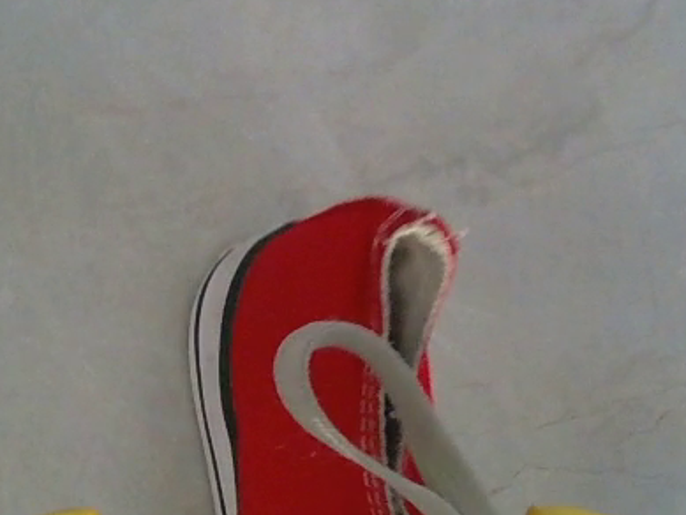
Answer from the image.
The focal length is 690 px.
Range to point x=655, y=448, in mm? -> 322 mm
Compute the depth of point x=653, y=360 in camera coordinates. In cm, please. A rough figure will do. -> 33 cm
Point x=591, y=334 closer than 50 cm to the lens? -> Yes
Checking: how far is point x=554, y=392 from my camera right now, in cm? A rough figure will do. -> 29 cm
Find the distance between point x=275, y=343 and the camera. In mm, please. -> 164 mm
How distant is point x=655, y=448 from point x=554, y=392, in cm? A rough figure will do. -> 8 cm
